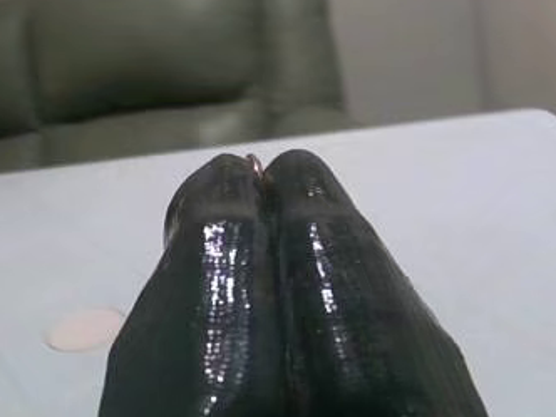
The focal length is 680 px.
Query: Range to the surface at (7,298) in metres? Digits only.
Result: 0.468
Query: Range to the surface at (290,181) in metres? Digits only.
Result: 0.088
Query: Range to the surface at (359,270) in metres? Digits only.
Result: 0.069
